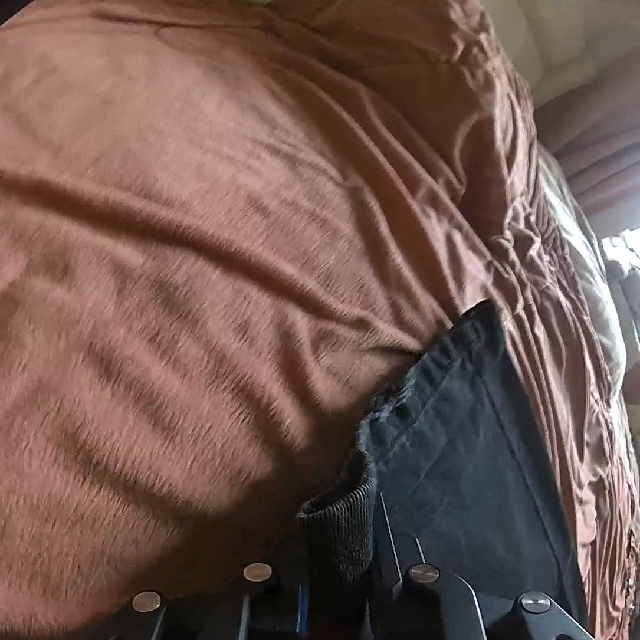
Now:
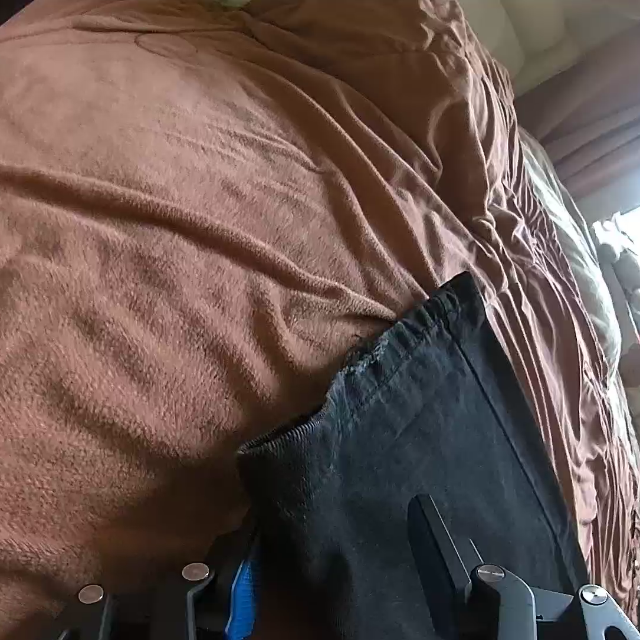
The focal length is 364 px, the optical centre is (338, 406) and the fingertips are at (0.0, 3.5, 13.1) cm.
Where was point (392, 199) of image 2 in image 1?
[417, 218]
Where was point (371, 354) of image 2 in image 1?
[397, 396]
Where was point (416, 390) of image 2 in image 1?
[440, 428]
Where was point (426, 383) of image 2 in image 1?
[449, 419]
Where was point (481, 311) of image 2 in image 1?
[502, 340]
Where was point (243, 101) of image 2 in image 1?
[269, 105]
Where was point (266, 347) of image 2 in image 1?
[295, 386]
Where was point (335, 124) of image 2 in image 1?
[363, 135]
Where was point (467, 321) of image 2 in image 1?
[489, 350]
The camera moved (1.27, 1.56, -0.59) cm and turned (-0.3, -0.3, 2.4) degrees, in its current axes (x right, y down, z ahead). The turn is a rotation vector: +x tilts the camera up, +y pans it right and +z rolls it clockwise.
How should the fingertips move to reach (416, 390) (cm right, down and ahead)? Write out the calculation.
Match in image 1: (440, 428)
Lens distortion: small
Without the rotation = (440, 428) rotated by (0.3, 0.3, -2.4) degrees = (443, 422)
Disparity in y = 422 - 390 = 32 px
Pixels from centre = 422 - 406 = 16 px
Depth = (focal length · move down - pixels from centre · move ahead) / disparity = (364 · 1.56 - 16 · (-0.59)) / 32 = (567.84 - (-9.44)) / 32 = 577.28 / 32 = 18.0 cm
Right of the camera = (x - centre x) · depth / focal length = (416 - 338) · 18.0 / 364 = 3.9 cm
Down from the camera = (y - centre y) · depth / focal length = (390 - 406) · 18.0 / 364 = -0.8 cm
From the fingertips = (right, down, depth) - fingertips = (3.9, -0.8, 18.0) - (0.0, 3.5, 13.1) = (3.9, -4.3, 4.9) cm
Is that point where the fingertips would close? no
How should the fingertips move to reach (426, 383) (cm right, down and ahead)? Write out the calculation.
Match in image 1: (449, 419)
Lens distortion: small
Without the rotation = (449, 419) rotated by (0.3, 0.3, -2.4) degrees = (451, 412)
Disparity in y = 412 - 383 = 29 px
Pixels from centre = 412 - 406 = 6 px
Depth = (focal length · move down - pixels from centre · move ahead) / disparity = (364 · 1.56 - 6 · (-0.59)) / 29 = (567.84 - (-3.54)) / 29 = 571.38 / 29 = 19.7 cm
Right of the camera = (x - centre x) · depth / focal length = (426 - 338) · 19.7 / 364 = 4.8 cm
Down from the camera = (y - centre y) · depth / focal length = (383 - 406) · 19.7 / 364 = -1.2 cm
From the fingertips = (right, down, depth) - fingertips = (4.8, -1.2, 19.7) - (0.0, 3.5, 13.1) = (4.8, -4.7, 6.6) cm
Is that point where the fingertips would close? no
